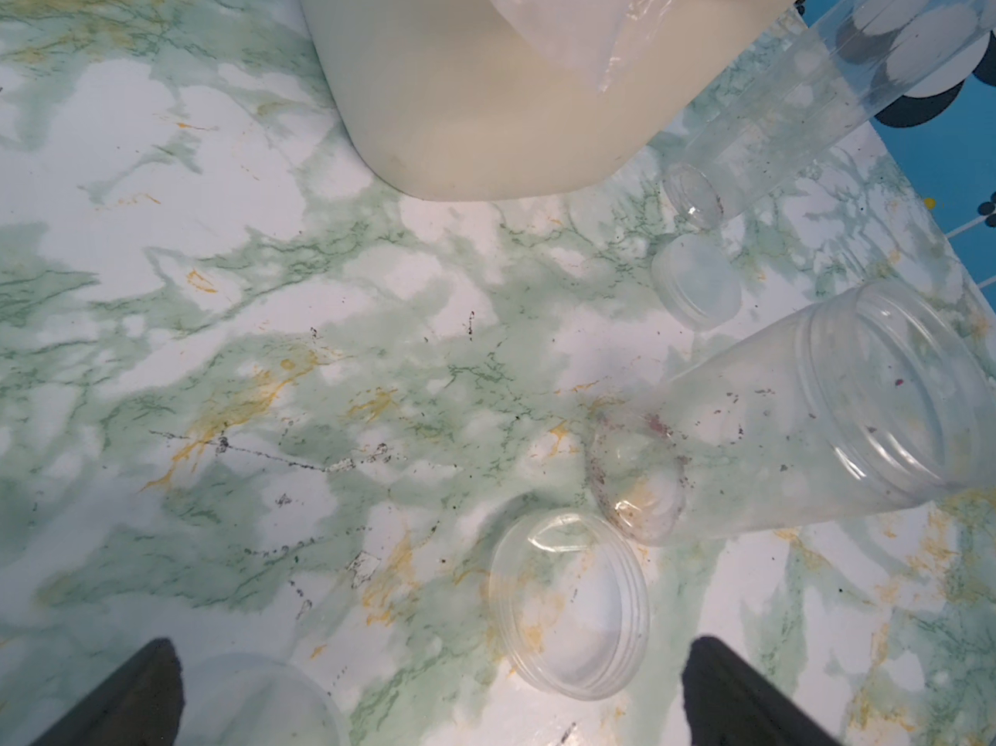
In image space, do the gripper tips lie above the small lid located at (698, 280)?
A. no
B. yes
A. no
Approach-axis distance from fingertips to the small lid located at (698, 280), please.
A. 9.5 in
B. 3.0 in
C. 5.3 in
A. 9.5 in
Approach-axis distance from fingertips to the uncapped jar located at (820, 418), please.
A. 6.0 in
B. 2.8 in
B. 2.8 in
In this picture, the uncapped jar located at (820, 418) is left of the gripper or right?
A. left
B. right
B. right
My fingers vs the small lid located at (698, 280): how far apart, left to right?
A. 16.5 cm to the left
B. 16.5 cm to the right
B. 16.5 cm to the right
